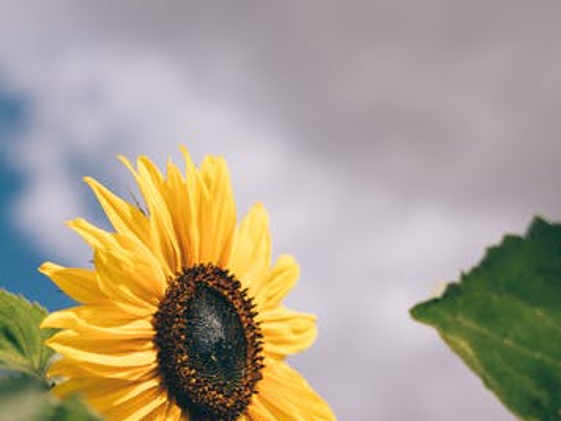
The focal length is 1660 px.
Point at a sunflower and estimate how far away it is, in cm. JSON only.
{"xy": [191, 325], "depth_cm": 68.4}
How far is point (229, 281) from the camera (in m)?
0.67
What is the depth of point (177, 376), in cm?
66.3
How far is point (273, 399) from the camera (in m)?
0.66
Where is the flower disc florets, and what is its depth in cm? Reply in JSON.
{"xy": [208, 346], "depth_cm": 68.6}
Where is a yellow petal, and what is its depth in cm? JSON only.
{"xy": [252, 249], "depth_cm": 68.1}
